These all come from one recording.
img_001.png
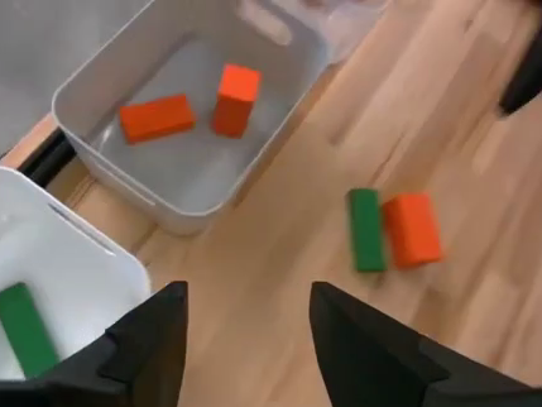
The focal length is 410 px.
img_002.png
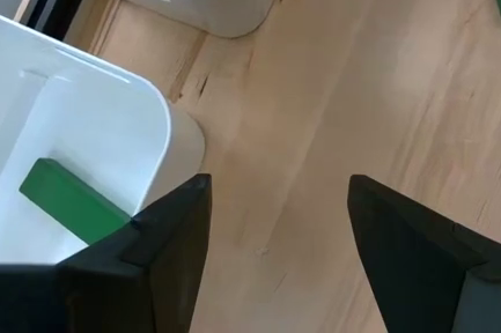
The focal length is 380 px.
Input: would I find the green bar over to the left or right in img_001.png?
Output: right
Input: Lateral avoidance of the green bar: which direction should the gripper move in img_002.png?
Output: right
